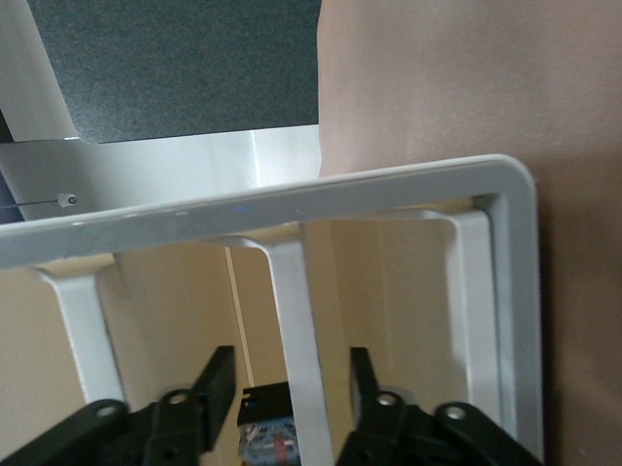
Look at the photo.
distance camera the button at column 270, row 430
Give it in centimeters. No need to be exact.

17

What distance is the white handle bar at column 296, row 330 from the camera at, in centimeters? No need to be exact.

13

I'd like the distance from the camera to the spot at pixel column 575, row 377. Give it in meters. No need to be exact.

0.13

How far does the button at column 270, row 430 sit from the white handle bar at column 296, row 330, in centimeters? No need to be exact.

7

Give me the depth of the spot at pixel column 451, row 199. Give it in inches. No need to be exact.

5

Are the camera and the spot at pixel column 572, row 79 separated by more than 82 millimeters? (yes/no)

Yes.

